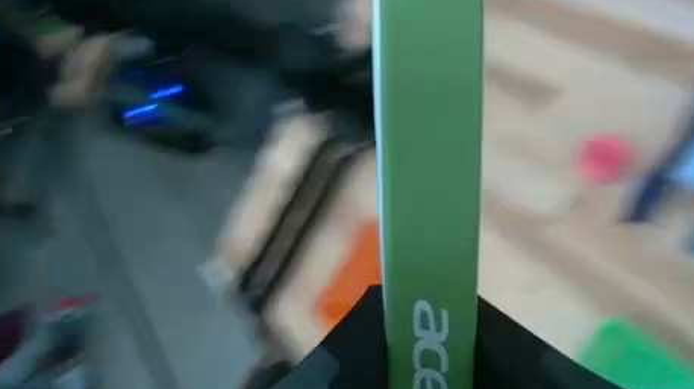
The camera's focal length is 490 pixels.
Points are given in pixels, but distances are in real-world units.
From the point at [152, 345] to the point at [275, 345] it is 2.19 meters.
Given the point at [152, 279] and the point at [47, 297], the farther one from the lens is the point at [47, 297].
The distance separating the point at [237, 23] and the point at [152, 279] is roughly 2.51 meters.
Between the point at [152, 345] and the point at [275, 345], the one closer to the camera is the point at [275, 345].
The estimated depth of the point at [171, 362] from the camera is 2.46 meters.
Seen from the camera, the point at [237, 23] lies at a depth of 0.58 meters.
